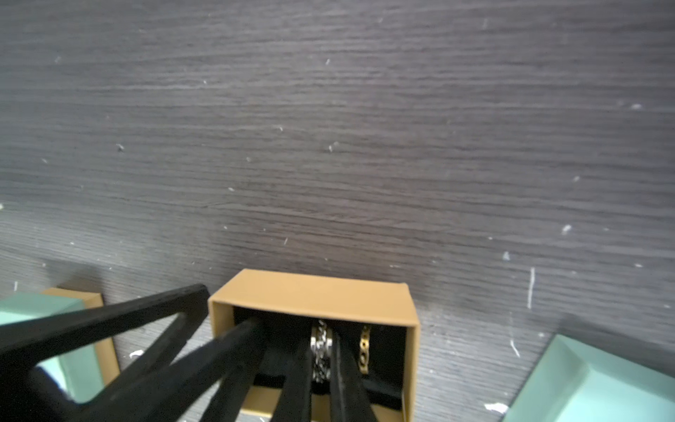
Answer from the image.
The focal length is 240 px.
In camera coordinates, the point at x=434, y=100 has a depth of 9.0 centimetres.
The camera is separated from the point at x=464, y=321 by 10.4 centimetres.
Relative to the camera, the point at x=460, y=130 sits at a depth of 9.0 centimetres.
